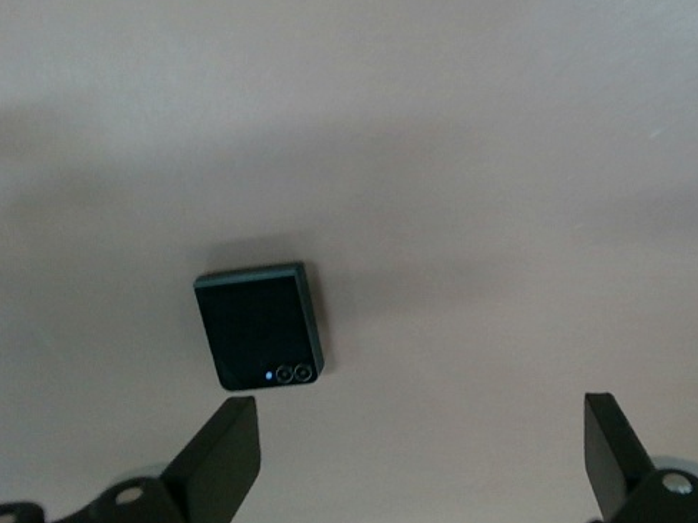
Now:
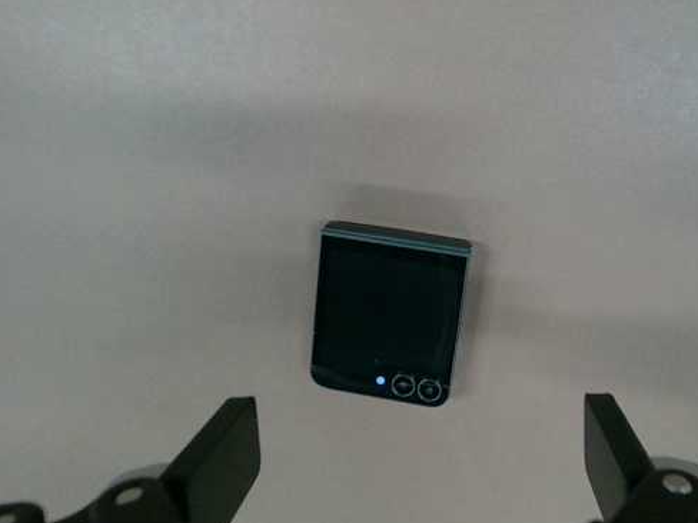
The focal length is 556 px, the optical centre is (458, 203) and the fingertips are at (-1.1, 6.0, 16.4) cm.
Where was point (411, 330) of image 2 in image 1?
[277, 335]
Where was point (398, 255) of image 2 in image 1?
[252, 286]
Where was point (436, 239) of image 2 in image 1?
[276, 267]
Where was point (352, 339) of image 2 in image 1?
[239, 352]
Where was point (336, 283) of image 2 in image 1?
[215, 318]
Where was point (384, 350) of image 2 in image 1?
[265, 354]
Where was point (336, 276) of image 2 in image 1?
[216, 313]
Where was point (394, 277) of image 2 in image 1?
[253, 302]
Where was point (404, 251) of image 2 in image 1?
[255, 283]
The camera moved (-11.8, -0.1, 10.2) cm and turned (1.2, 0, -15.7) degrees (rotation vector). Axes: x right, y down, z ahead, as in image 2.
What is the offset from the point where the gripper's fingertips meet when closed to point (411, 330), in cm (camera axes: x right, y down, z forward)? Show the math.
Same point in image 1: (277, 335)
Lens distortion: small
With the camera's turn undone = (277, 335) rotated by (-1.2, 0, 15.7) degrees = (246, 293)
Parallax in x = 246 - 411 = -165 px
Pixels from centre = 246 - 458 = -212 px
Depth = (focal length × move right - pixels from centre × move ahead) / parallax = (556 × (-11.8) - (-212) × 10.2) / (-165) = (-6560.8 - (-2162.4)) / (-165) = -4398.4 / (-165) = 26.7 cm
Right of the camera = (x - centre x) × depth / focal length = (411 - 458) × 26.7 / 556 = -2.3 cm
Down from the camera = (y - centre y) × depth / focal length = (330 - 203) × 26.7 / 556 = 6.1 cm
From the fingertips = (right, down, depth) - fingertips = (-2.3, 6.1, 26.7) - (-1.1, 6.0, 16.4) = (-1.2, 0.1, 10.3) cm
Between the fingers? no
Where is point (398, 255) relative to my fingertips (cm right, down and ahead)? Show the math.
Same point in image 1: (252, 286)
Lens distortion: small
With the camera's turn undone = (252, 286) rotated by (-1.2, 0, 15.7) degrees = (235, 239)
Parallax in x = 235 - 398 = -163 px
Pixels from centre = 235 - 458 = -223 px
Depth = (focal length × move right - pixels from centre × move ahead) / parallax = (556 × (-11.8) - (-223) × 10.2) / (-163) = (-6560.8 - (-2274.6)) / (-163) = -4286.2 / (-163) = 26.3 cm
Right of the camera = (x - centre x) × depth / focal length = (398 - 458) × 26.3 / 556 = -2.8 cm
Down from the camera = (y - centre y) × depth / focal length = (255 - 203) × 26.3 / 556 = 2.5 cm
From the fingertips = (right, down, depth) - fingertips = (-2.8, 2.5, 26.3) - (-1.1, 6.0, 16.4) = (-1.7, -3.5, 9.9) cm
Between the fingers? no
